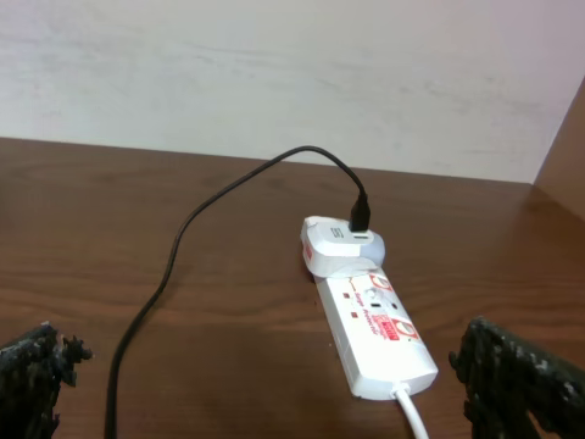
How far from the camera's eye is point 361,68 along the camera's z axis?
0.579 m

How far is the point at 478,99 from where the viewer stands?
2.080 ft

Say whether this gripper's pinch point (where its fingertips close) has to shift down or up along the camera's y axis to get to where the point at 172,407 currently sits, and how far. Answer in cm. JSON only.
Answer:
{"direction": "down", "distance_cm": 8.8}

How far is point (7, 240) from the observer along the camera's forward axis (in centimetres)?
35.2

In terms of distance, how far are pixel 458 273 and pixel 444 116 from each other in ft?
0.963

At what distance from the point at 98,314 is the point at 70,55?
385 mm

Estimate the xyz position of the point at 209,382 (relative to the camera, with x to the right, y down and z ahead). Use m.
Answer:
(-0.059, 0.114, 0.272)

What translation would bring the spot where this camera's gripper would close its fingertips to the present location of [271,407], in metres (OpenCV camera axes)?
(-0.005, 0.092, 0.171)

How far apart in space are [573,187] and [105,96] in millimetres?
721

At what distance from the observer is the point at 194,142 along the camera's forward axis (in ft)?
1.943

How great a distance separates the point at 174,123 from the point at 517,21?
0.506 m

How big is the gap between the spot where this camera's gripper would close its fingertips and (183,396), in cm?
19.5

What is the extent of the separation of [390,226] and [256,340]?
27.0cm

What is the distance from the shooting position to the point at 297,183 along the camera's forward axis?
576 mm

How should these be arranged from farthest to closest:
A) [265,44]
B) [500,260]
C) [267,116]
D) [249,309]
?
[267,116] → [265,44] → [500,260] → [249,309]

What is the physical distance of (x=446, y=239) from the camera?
0.512 m

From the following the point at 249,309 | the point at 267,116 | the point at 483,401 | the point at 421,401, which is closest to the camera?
the point at 483,401

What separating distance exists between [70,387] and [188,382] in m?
0.077

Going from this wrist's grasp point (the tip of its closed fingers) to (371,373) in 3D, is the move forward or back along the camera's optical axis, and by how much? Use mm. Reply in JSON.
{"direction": "forward", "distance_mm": 186}

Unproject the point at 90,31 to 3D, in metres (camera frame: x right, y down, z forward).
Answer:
(-0.265, -0.248, 0.491)

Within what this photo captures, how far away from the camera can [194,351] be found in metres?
0.291

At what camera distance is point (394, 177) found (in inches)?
25.83

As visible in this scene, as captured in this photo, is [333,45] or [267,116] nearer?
[333,45]

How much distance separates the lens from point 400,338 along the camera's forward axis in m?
0.308

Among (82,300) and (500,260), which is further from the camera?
(500,260)

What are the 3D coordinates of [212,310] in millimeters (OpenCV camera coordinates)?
(-68, 77, 330)

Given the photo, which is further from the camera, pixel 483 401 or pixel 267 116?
pixel 267 116
